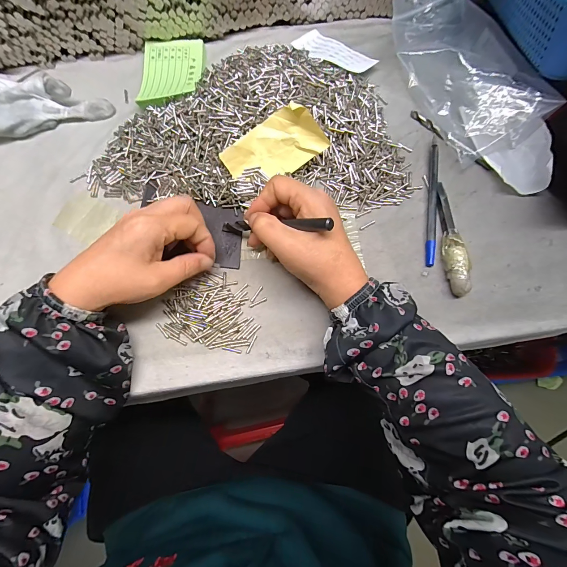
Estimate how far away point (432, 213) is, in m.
0.290
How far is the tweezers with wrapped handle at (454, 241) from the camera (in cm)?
28.0
